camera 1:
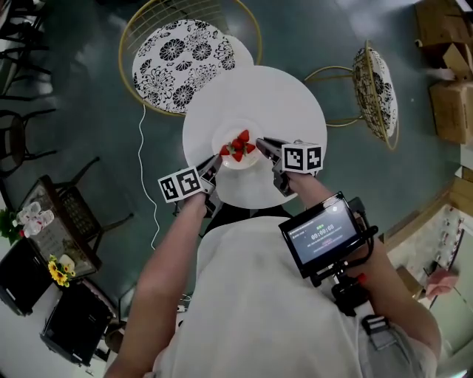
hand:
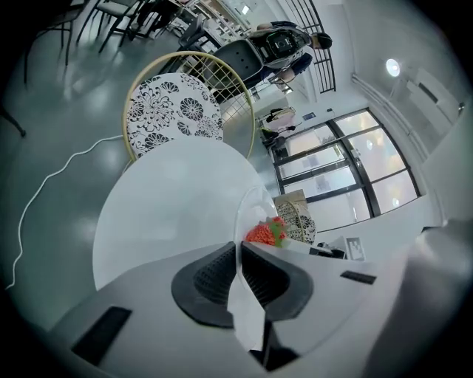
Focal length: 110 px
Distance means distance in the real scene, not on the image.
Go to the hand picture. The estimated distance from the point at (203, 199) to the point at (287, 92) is 6.06 m.
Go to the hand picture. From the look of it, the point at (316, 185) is 3.01 m from the camera.
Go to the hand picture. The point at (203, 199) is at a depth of 0.16 m.
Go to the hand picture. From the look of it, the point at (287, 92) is 3.83 m from the camera.
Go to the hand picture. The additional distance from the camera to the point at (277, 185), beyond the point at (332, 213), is 1.12 m.
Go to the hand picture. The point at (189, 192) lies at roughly 0.14 m from the camera.
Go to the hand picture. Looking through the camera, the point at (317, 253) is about 0.16 m away.
